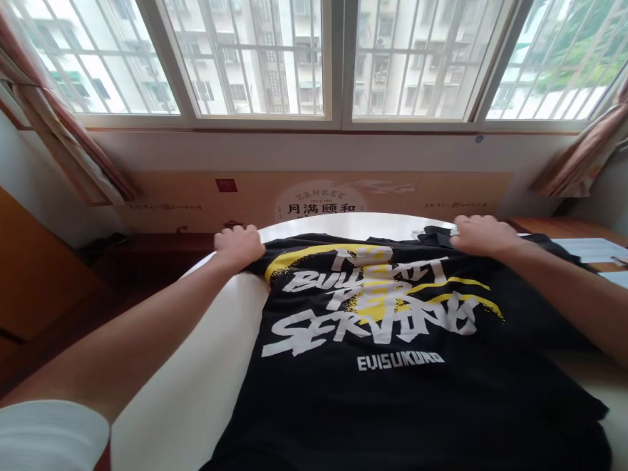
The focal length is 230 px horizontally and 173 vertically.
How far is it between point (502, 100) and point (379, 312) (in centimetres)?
214.2

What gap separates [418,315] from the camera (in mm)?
348

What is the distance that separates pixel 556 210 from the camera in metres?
1.31

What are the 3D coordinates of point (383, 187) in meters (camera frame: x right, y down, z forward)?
(0.429, -0.391, 1.352)

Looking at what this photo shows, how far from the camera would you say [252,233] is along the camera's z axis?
1.494ft

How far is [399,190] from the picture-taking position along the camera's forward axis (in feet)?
4.45

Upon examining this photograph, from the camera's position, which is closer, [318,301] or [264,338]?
[264,338]

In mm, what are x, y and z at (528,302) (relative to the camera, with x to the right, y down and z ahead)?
(301, 125, 293)

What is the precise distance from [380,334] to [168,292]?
285 millimetres

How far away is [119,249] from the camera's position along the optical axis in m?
1.59

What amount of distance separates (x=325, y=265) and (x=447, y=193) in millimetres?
1287

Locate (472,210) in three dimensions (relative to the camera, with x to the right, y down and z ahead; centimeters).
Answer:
(108.8, -23.1, 146.1)

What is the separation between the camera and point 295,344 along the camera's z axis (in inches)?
12.63

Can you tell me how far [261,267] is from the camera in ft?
1.54

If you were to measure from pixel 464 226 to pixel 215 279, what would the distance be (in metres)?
0.40

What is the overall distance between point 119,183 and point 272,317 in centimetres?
144.0

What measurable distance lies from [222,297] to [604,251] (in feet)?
4.70

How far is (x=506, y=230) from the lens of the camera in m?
0.31

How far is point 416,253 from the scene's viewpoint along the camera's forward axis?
439mm
